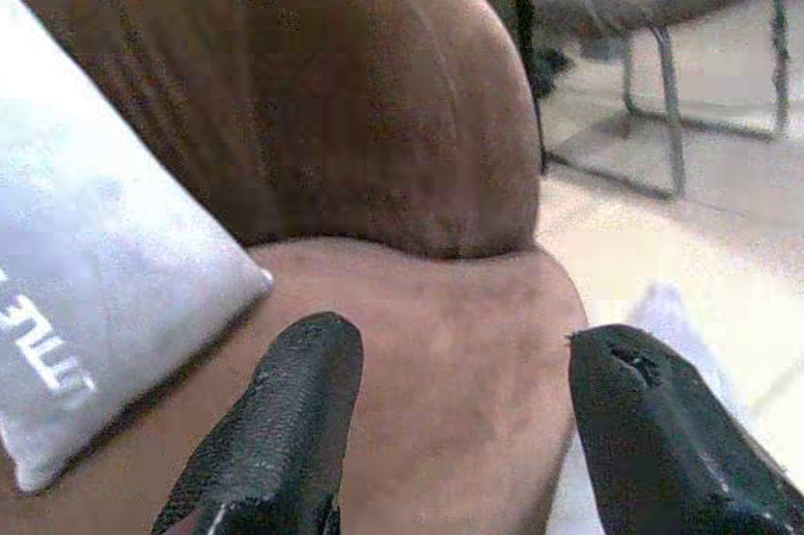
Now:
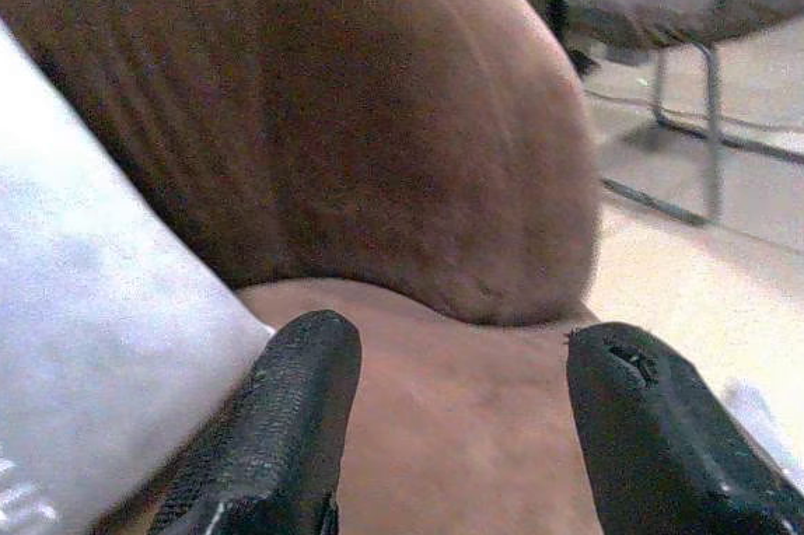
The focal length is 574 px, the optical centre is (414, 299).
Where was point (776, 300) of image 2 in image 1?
[736, 258]
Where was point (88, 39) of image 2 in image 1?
[103, 33]
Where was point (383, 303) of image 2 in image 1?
[363, 247]
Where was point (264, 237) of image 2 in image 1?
[258, 200]
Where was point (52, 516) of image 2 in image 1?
[92, 386]
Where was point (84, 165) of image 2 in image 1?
[107, 121]
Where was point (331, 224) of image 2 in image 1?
[315, 181]
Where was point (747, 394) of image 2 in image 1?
[661, 285]
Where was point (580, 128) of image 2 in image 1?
[512, 75]
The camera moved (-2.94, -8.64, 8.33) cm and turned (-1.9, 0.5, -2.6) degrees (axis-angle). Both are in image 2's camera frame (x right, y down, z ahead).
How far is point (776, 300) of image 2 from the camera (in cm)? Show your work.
Same point in image 1: (736, 258)
Lens distortion: small
With the camera's turn undone = (736, 258) rotated by (1.9, -0.5, 2.6) degrees = (732, 254)
Shift in y = 254 - 300 = -46 px
Pixels from centre = 254 - 299 = -45 px
Depth = (focal length * move down - pixels from centre * move ahead) / shift = (574 * (-8.64) - (-45) * 8.33) / (-46) = (-4959.36 - (-374.85)) / (-46) = -4584.51 / (-46) = 99.7 cm
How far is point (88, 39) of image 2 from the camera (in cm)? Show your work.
Same point in image 1: (103, 33)
Lens distortion: small
With the camera's turn undone = (103, 33) rotated by (1.9, -0.5, 2.6) degrees = (104, -6)
Shift in y = -6 - 39 = -45 px
Pixels from centre = -6 - 299 = -305 px
Depth = (focal length * move down - pixels from centre * move ahead) / shift = (574 * (-8.64) - (-305) * 8.33) / (-45) = (-4959.36 - (-2540.65)) / (-45) = -2418.71 / (-45) = 53.7 cm
